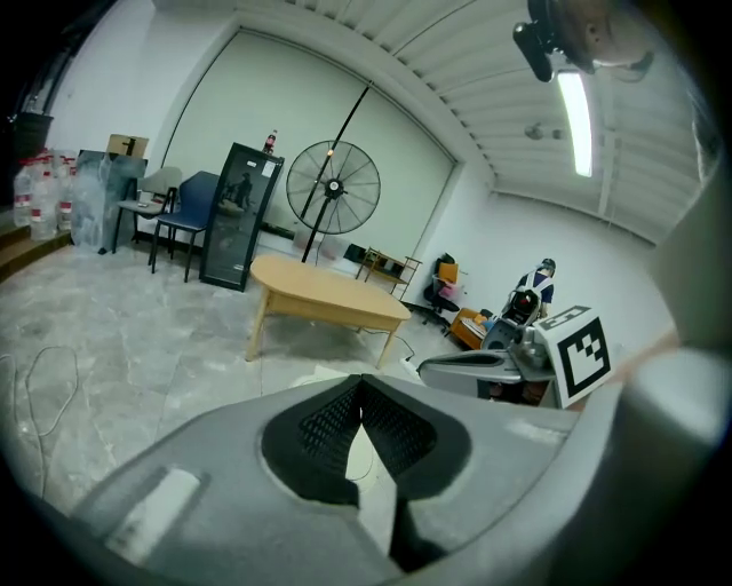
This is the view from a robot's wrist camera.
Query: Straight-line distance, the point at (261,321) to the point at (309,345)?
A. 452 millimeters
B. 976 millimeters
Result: A. 452 millimeters
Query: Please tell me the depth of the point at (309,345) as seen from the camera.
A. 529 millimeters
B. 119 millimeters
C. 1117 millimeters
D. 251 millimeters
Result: C. 1117 millimeters
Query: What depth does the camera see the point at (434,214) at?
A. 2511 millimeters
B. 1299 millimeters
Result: A. 2511 millimeters
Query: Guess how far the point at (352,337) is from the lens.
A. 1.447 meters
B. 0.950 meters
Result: A. 1.447 meters
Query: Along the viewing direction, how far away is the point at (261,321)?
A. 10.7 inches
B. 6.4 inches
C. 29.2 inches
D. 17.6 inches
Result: C. 29.2 inches
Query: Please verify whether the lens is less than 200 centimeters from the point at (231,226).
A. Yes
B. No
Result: A. Yes
